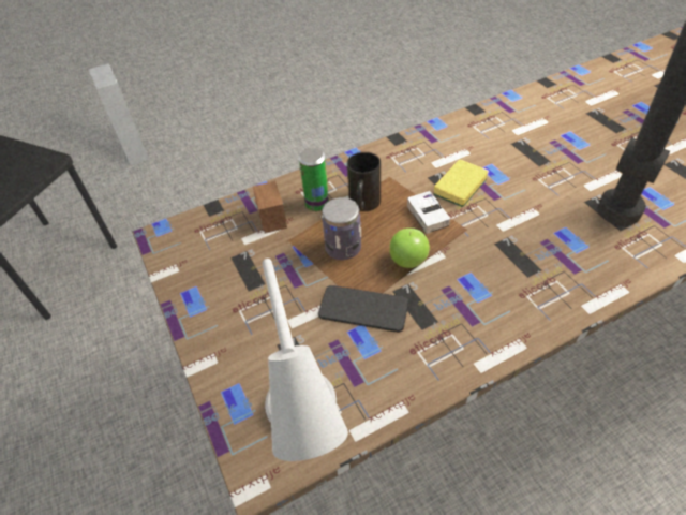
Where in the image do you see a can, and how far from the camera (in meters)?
(314,178), 1.072 meters

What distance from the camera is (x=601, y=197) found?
3.557ft

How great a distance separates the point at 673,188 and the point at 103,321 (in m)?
1.834

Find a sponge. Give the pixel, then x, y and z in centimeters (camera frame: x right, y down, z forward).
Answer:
[460, 182], at (25.3, -16.1, 114.5)

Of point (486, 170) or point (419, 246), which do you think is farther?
point (486, 170)

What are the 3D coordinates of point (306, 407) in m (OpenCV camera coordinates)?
(-0.034, 0.137, 0.486)

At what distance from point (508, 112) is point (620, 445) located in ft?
3.376

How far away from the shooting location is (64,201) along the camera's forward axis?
2418mm

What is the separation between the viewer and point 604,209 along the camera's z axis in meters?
1.074

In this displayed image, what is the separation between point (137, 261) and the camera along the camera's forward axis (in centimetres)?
215.1

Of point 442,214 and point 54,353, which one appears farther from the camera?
point 54,353

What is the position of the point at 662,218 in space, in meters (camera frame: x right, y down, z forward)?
(0.652, -0.080, 1.082)

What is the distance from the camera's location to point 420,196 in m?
1.124

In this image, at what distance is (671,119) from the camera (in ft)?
2.883

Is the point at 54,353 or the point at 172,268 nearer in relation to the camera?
the point at 172,268

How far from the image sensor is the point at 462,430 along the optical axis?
1621mm

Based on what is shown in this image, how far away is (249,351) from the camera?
36.40 inches

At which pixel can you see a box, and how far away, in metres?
(428, 212), 1.091 metres

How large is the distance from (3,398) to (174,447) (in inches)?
25.20

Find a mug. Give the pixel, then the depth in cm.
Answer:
(364,181), 107.4 cm

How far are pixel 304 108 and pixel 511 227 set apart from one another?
1948 millimetres
